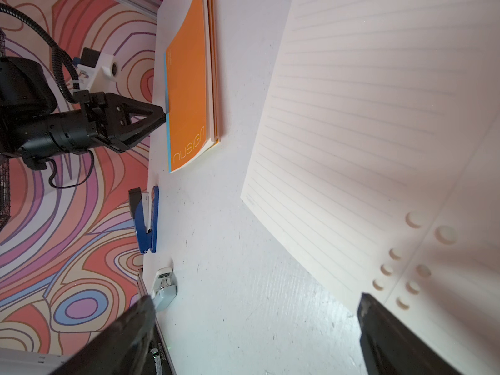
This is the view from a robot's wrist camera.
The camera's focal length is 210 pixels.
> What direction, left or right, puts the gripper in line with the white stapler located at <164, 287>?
left
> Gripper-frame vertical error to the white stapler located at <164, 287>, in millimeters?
235 millimetres down
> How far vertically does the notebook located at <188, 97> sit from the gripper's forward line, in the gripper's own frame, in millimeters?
60 millimetres up
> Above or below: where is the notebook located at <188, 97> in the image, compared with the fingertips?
above
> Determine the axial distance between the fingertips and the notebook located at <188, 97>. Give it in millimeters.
approx. 274 millimetres
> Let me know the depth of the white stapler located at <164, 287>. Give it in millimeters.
approx. 382 millimetres
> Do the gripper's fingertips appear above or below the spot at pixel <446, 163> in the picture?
below
